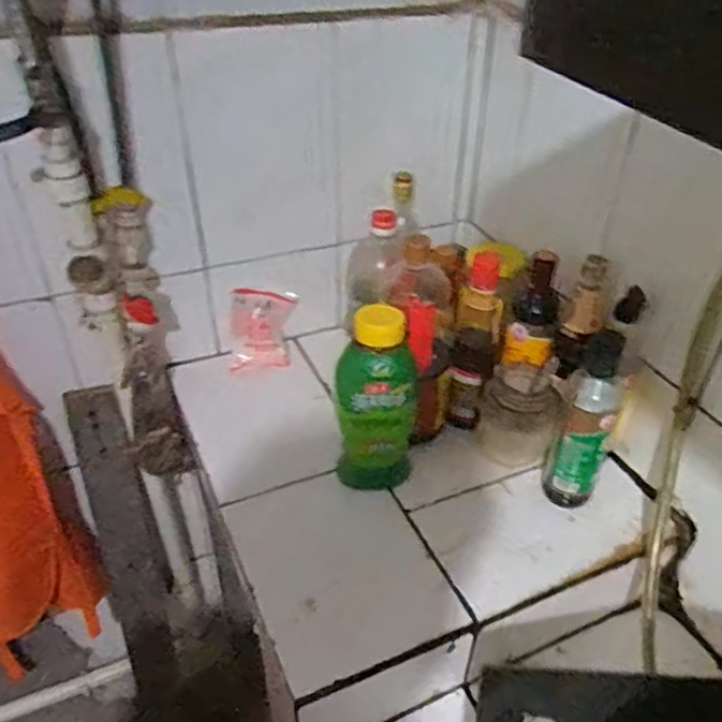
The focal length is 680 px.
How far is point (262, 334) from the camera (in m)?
1.060
